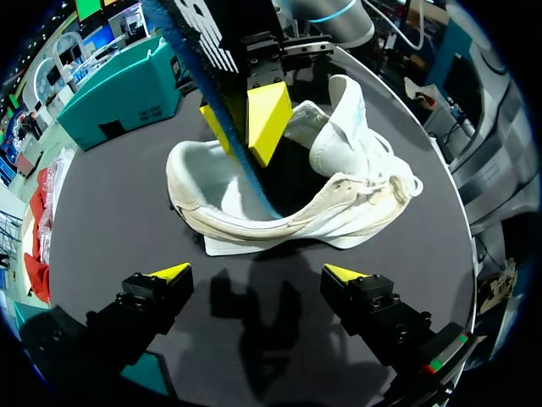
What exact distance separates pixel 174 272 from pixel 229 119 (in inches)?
3.44

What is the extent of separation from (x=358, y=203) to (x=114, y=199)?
342 millimetres

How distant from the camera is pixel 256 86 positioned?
0.083 meters

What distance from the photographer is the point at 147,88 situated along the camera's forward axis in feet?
0.716

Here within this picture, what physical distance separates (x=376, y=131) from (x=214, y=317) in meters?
0.407

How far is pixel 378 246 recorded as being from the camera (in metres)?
0.195

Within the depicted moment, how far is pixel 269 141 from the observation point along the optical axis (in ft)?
0.269

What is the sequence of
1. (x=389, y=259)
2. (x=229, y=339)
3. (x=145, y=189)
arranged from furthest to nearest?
(x=145, y=189) → (x=389, y=259) → (x=229, y=339)

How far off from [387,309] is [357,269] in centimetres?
15.3

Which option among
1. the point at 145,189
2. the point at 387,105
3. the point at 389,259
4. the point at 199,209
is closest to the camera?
the point at 199,209

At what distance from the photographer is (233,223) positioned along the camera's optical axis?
0.119 m

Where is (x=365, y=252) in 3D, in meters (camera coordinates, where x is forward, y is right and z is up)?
(0.192, 0.128, -0.063)

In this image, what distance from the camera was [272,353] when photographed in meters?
0.145

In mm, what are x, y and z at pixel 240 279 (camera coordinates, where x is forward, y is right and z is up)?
(182, -25, -85)

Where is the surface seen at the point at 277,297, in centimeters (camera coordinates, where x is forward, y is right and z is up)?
(17.4, 1.5, -10.3)

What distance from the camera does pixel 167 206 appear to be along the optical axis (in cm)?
21.8

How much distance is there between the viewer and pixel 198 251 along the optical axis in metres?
0.195

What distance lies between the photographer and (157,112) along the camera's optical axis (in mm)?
272

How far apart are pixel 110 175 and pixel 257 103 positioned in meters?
0.329

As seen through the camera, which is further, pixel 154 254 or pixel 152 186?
pixel 152 186

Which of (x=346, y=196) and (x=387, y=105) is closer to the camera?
(x=346, y=196)

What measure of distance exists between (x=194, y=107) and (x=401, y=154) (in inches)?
16.65

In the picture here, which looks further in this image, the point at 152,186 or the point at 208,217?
the point at 152,186
